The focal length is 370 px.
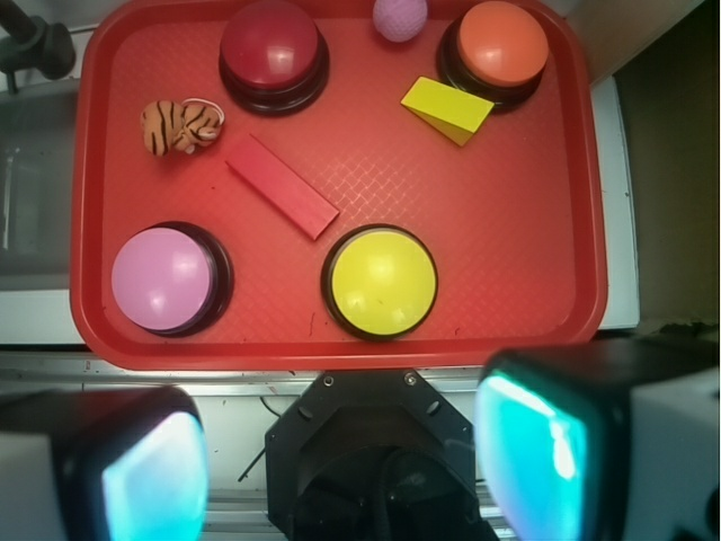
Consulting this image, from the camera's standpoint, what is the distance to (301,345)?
0.282 m

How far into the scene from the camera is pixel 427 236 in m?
0.289

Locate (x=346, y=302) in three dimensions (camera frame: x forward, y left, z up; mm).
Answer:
(252, -3, -18)

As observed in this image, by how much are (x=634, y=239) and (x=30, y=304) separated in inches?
19.98

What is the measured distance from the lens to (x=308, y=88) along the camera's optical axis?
27.7 centimetres

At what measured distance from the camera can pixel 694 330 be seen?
0.819ft

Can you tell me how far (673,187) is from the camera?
0.859 feet

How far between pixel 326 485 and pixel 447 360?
0.126m

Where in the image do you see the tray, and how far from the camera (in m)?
(541, 283), 0.290 m

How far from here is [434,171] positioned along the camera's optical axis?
29.2cm

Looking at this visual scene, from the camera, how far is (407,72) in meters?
0.295

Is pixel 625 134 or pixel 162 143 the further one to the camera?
pixel 625 134

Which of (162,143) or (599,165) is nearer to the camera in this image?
(162,143)

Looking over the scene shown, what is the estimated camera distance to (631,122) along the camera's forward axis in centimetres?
29.8

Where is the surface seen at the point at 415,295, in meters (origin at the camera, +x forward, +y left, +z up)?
(0.251, -0.049, -0.013)

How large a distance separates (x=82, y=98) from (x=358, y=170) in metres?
0.227

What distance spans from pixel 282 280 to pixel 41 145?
24.0cm
